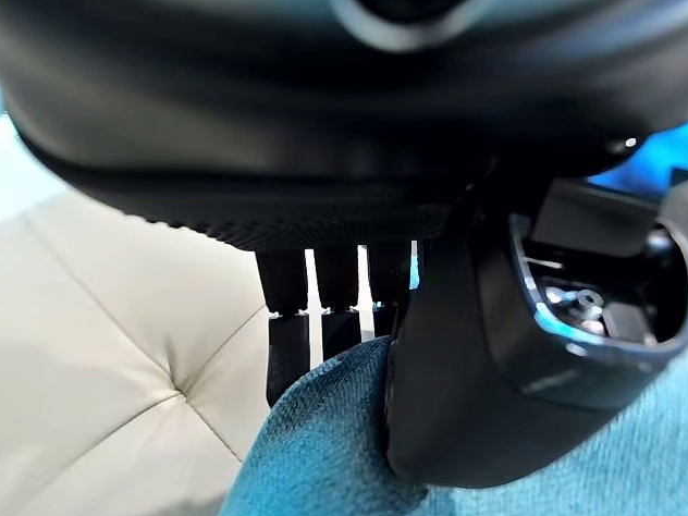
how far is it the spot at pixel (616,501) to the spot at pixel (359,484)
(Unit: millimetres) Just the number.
50
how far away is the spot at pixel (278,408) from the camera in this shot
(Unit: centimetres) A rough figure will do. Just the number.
8
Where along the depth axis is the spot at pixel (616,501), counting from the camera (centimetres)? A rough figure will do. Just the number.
6
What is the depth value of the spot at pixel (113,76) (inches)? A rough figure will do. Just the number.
2
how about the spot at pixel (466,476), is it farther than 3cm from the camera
Yes
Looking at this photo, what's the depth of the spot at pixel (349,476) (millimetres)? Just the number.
66
